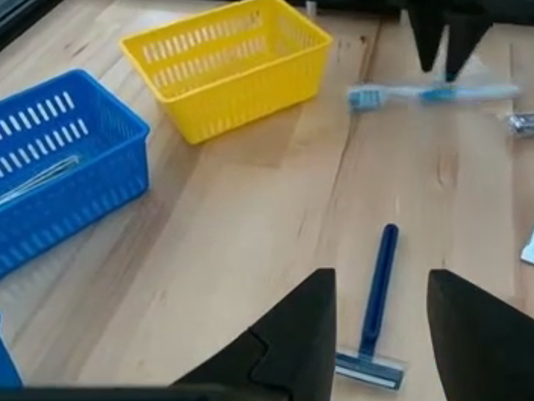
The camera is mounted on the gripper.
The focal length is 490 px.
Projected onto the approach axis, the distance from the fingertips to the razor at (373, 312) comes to 16.2 cm.
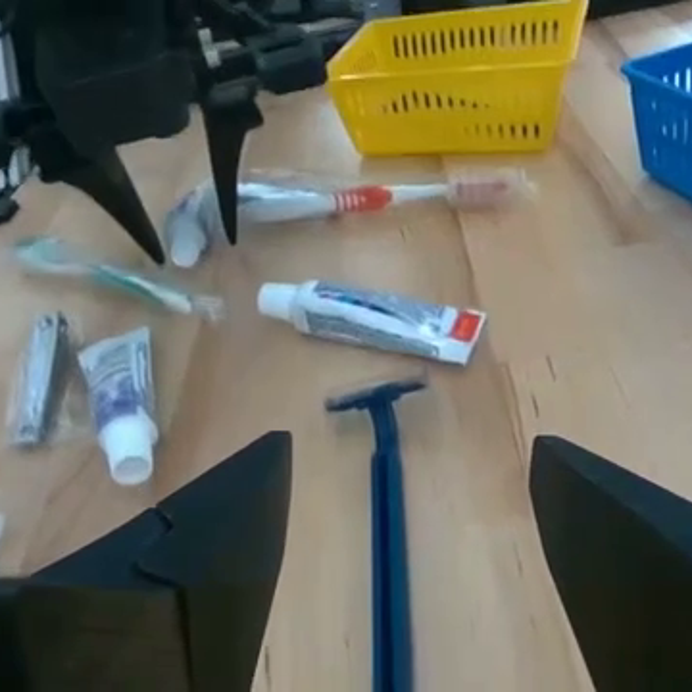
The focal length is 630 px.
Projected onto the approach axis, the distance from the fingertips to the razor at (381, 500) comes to 8.5 cm.
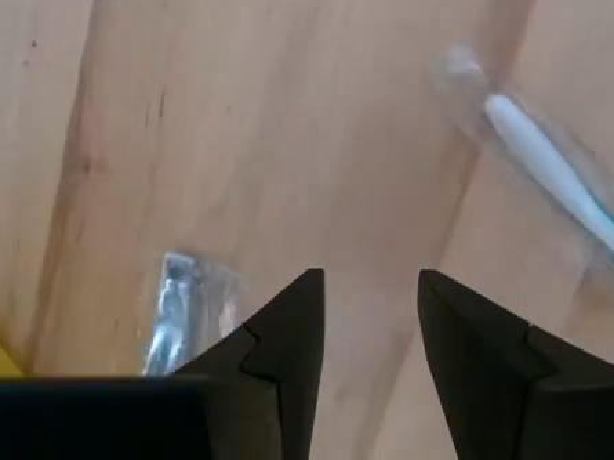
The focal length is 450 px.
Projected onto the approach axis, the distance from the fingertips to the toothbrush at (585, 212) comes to 3.5 cm.
